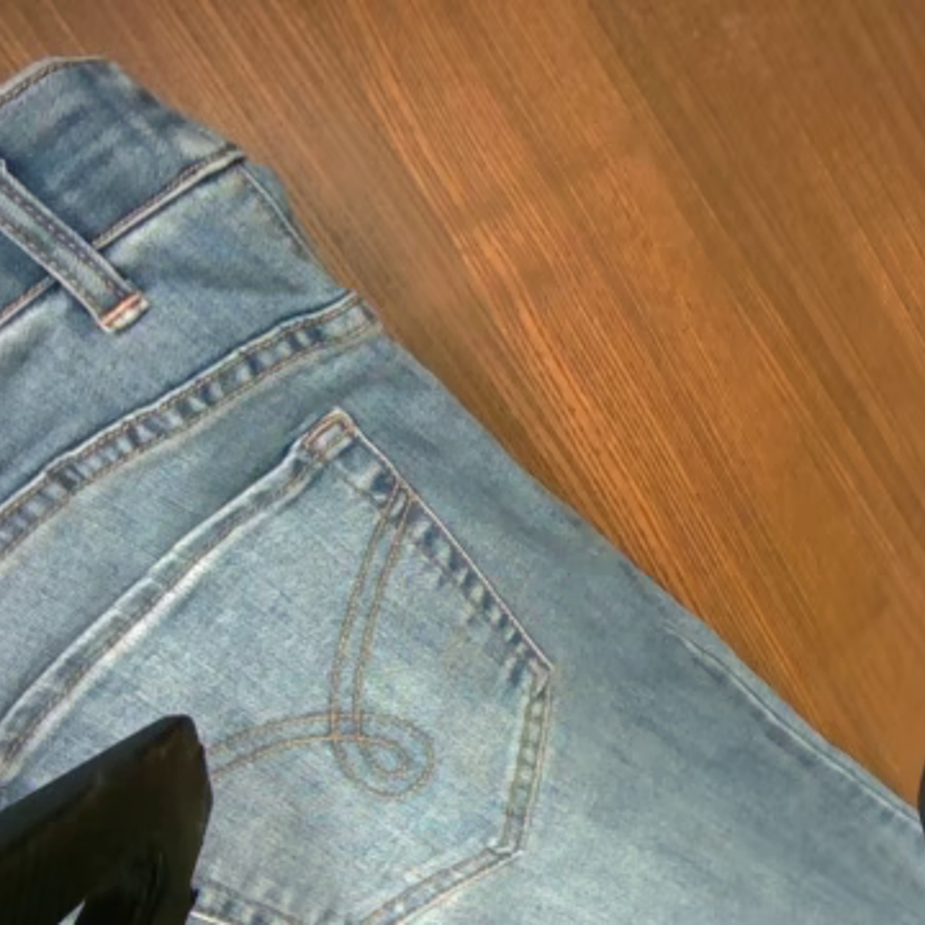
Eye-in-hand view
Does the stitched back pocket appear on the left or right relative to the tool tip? left
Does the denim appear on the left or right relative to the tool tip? left
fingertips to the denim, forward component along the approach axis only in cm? 14.9 cm
